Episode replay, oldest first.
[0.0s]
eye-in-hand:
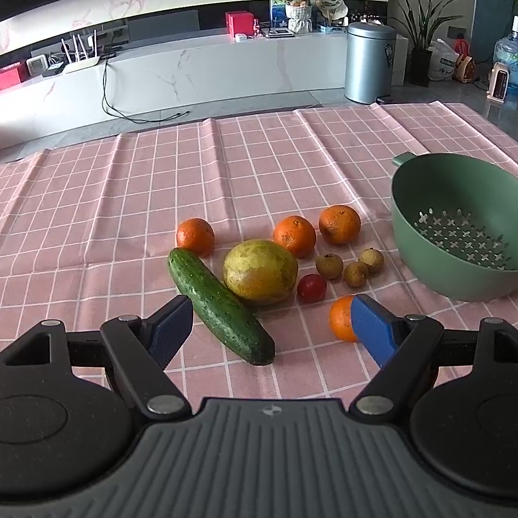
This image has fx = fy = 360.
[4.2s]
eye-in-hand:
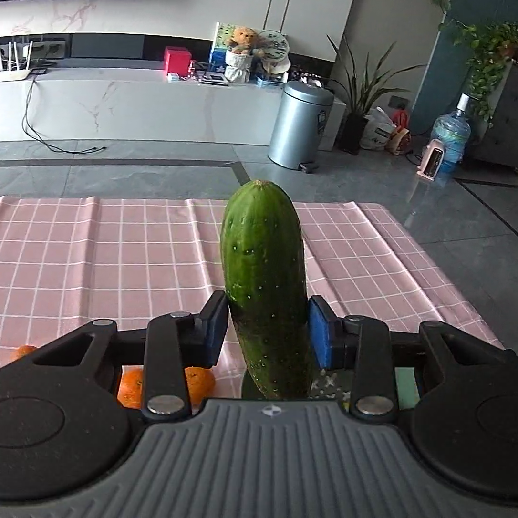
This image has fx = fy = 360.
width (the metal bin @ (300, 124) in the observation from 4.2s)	9.4 inches
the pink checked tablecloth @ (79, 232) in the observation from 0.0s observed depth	16.4 inches
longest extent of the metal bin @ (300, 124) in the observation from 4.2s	16.5 inches
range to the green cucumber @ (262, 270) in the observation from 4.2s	4.9 inches
